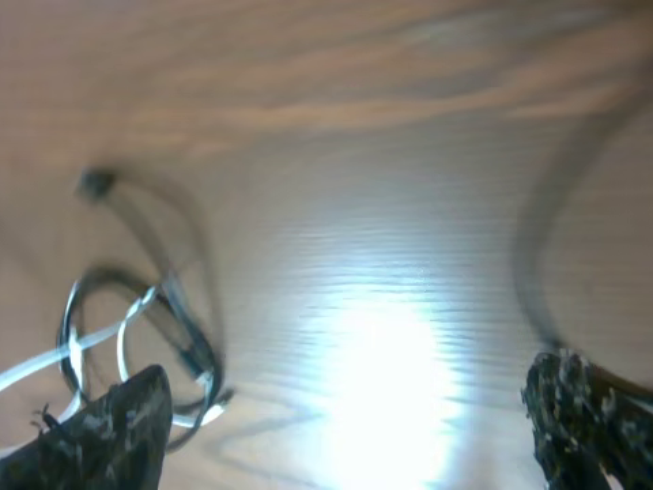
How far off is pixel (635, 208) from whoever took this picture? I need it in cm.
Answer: 20.2 centimeters
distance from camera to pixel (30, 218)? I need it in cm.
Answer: 33.7 centimeters
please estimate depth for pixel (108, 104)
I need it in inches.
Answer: 11.3 inches
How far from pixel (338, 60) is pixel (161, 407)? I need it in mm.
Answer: 197 millimeters
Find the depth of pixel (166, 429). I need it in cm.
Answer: 8.7 centimeters
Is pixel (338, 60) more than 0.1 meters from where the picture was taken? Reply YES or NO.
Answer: YES
